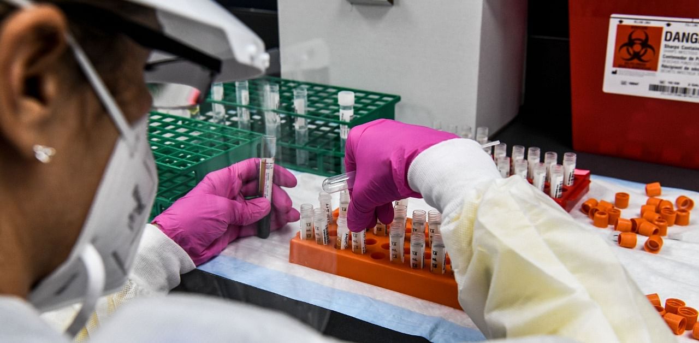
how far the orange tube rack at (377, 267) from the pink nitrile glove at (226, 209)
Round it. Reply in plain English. Straight line: 16 cm.
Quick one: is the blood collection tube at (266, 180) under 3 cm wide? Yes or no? Yes
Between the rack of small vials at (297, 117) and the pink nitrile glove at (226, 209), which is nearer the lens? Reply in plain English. I'd say the pink nitrile glove.
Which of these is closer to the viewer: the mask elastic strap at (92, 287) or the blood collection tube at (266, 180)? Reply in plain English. The mask elastic strap, it seems.
